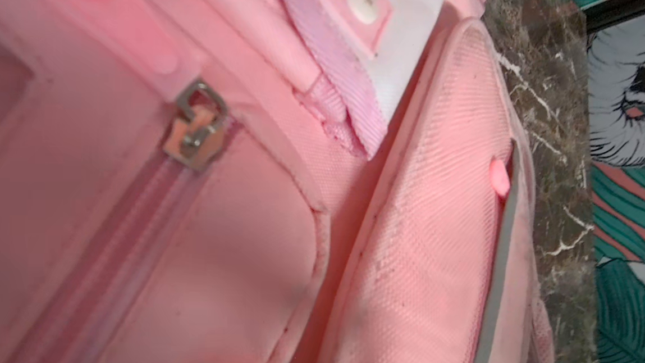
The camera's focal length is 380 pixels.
Operator: Quick check: how far is the metal zip slider seen at (195,143) from the bag seen at (183,180)?
Robot: 8 mm
Operator: The metal zip slider: how long?
Robot: 17 mm
